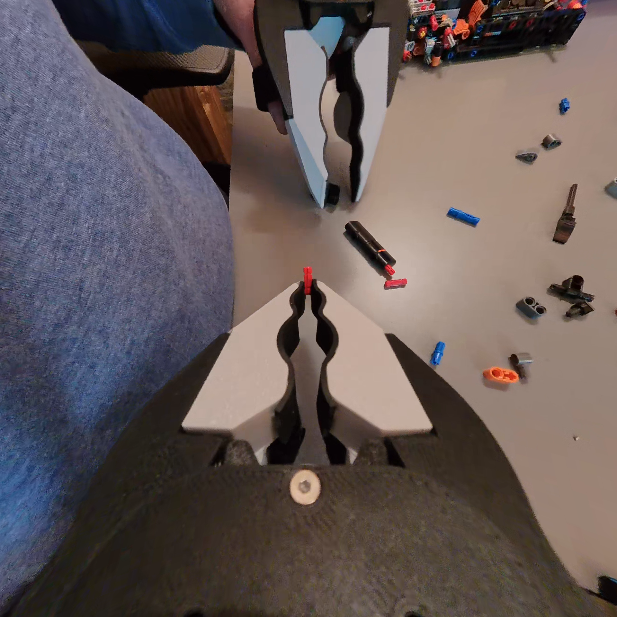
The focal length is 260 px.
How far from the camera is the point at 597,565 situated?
12.6 centimetres

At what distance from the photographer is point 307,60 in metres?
0.155

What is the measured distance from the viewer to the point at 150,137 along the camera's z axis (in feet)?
0.515

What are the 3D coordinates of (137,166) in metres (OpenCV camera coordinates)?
(-0.087, -0.073, 0.132)

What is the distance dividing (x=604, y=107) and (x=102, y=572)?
0.426 m

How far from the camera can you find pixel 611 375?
156mm

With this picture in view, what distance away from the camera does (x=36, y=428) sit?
0.289ft

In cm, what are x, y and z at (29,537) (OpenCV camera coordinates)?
(-9.8, 8.0, 9.0)

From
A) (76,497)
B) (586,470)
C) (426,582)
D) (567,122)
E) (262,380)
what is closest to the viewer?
(426,582)

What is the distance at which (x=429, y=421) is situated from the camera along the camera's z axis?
6.5 cm

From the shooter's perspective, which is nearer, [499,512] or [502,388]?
[499,512]

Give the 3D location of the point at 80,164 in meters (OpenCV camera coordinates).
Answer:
(-0.093, -0.059, 0.106)

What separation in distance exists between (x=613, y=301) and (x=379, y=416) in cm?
21.6

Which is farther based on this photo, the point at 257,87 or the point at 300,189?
the point at 300,189

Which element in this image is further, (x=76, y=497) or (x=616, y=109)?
(x=616, y=109)

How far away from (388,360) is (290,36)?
188mm

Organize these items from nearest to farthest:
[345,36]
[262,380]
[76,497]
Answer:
[262,380]
[76,497]
[345,36]

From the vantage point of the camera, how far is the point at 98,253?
0.109 metres

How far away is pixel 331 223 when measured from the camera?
21.8 centimetres

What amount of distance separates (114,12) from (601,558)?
1.556ft

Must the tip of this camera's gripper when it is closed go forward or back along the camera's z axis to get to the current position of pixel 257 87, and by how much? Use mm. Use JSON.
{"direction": "forward", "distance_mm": 33}

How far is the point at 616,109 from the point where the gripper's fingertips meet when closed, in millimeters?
335

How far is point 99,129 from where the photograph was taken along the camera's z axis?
0.115m

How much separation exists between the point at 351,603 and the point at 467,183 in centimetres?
27.0

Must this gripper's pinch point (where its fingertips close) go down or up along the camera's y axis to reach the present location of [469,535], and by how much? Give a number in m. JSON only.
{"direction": "down", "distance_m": 0.053}

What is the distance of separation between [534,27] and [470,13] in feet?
0.215

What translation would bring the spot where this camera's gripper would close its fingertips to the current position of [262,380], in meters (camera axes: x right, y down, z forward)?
(-0.014, 0.036, -0.077)
